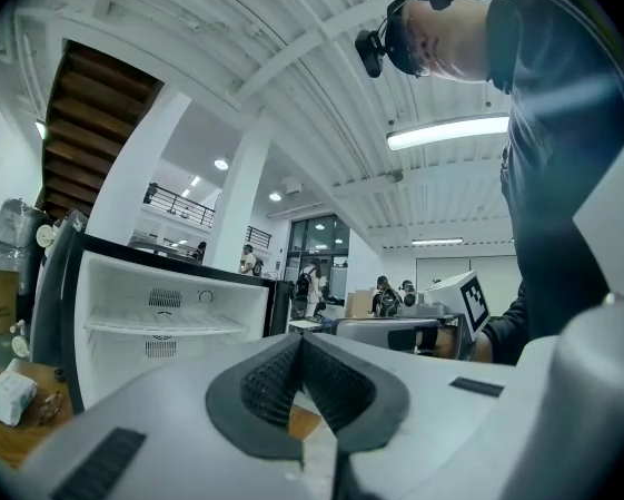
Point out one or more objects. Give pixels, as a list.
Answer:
- white shelf (162, 324)

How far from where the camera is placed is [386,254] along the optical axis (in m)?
5.148

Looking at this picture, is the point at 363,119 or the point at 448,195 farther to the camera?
the point at 448,195

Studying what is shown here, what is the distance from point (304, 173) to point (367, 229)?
2412mm

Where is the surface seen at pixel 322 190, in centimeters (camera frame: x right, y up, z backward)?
(15.6, 88.1, -243.7)

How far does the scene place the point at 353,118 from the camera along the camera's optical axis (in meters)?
1.478

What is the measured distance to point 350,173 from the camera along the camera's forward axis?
2339 mm

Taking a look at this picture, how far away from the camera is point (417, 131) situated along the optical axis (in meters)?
1.175

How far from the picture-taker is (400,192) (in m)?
2.505

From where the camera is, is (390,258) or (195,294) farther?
(390,258)

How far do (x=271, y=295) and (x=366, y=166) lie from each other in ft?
7.508

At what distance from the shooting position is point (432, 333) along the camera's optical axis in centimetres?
15.5

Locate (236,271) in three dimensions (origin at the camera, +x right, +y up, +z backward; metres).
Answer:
(-0.569, -0.160, -1.183)

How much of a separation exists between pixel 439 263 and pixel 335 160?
4.193m

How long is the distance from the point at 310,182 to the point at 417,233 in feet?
9.102

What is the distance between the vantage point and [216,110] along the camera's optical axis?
1172 millimetres

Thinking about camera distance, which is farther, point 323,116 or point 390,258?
point 390,258

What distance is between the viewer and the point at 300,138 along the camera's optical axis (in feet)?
5.958
